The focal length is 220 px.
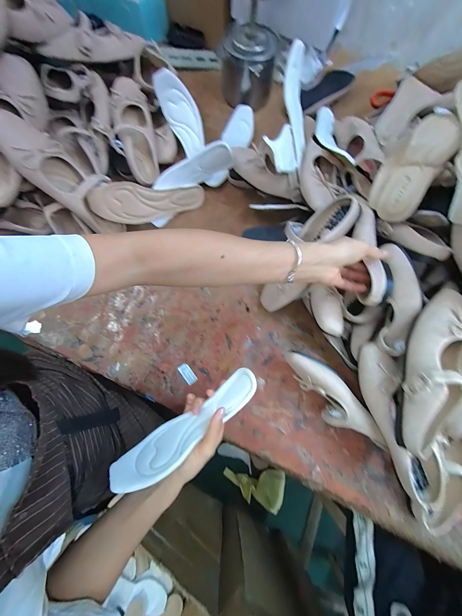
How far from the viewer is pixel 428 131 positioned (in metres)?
0.349

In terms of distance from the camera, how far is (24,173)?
384 mm

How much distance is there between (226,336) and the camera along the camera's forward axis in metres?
0.468

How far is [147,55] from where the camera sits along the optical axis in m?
0.530

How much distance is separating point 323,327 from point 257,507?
1.109 metres

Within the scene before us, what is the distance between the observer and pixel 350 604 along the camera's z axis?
463 mm

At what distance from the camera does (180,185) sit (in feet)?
1.634

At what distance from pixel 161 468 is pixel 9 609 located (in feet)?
0.493

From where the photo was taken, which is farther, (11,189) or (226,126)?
(226,126)

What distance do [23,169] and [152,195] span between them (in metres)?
0.209

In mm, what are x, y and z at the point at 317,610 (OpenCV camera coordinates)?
(254, 888, 656)

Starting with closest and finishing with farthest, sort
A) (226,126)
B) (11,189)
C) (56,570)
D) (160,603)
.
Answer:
1. (56,570)
2. (11,189)
3. (226,126)
4. (160,603)

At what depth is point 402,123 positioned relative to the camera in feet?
1.513

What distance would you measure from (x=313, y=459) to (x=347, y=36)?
117.4 cm

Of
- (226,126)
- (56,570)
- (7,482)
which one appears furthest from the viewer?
(226,126)

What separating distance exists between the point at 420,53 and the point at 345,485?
3.865ft

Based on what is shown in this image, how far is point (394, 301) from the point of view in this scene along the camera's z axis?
0.360 meters

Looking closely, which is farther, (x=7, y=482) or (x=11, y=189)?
(x=11, y=189)

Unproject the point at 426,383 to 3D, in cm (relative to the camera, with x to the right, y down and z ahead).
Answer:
(25.4, 9.8, 29.1)

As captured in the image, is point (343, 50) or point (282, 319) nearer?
point (282, 319)

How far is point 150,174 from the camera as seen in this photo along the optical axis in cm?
55.6

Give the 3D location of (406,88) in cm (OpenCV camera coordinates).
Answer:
(35.4, -44.2, 45.1)

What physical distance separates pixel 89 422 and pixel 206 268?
368mm
